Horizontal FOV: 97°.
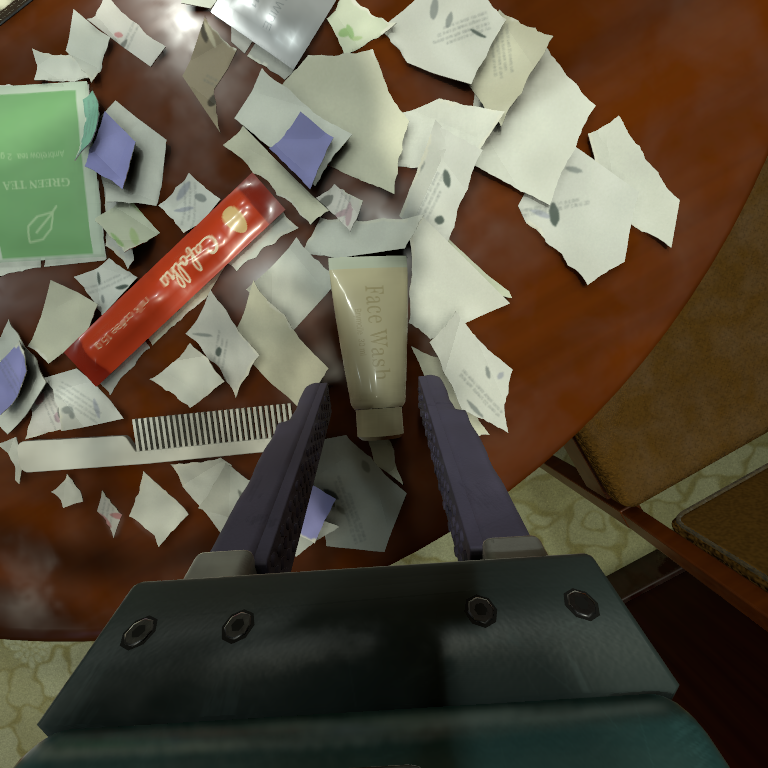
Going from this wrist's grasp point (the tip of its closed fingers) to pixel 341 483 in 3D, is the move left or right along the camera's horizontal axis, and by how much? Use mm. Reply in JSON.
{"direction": "left", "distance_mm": 20}

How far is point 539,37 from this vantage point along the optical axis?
17.4 centimetres

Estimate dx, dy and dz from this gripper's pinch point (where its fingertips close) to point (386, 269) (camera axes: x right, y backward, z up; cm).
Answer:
(0.6, -2.0, 6.9)

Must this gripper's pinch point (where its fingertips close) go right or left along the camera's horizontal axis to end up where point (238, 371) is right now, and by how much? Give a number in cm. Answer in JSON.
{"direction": "left", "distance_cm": 7.9}

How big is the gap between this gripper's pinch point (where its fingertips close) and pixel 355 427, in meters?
0.04

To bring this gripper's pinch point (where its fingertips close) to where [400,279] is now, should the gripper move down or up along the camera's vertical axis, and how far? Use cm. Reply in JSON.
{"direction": "up", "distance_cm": 6.4}

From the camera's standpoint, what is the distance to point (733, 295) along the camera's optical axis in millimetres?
471

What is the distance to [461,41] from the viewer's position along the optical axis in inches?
7.15

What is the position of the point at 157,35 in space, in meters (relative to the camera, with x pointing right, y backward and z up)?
(-0.125, -0.186, 0.193)

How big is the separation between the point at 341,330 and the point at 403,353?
0.04 metres

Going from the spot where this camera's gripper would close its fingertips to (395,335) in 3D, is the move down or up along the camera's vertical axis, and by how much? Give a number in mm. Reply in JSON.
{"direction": "up", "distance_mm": 31}

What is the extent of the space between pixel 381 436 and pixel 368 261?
0.319ft

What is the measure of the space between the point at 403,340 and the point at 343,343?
32mm

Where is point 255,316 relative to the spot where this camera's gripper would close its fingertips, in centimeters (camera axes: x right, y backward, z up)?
(-6.9, -2.5, 4.4)

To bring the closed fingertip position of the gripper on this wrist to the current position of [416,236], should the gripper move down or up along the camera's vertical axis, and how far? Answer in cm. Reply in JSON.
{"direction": "up", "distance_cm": 8.7}

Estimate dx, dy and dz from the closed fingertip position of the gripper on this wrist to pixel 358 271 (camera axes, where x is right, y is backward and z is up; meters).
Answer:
(-0.009, -0.018, 0.068)

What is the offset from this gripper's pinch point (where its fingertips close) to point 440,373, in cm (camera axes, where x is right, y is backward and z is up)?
(3.8, -2.8, 1.1)

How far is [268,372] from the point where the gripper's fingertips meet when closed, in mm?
70

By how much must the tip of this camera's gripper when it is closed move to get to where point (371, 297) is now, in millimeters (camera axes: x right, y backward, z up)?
(-2, -13, 52)

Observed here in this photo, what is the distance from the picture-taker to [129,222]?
189 millimetres
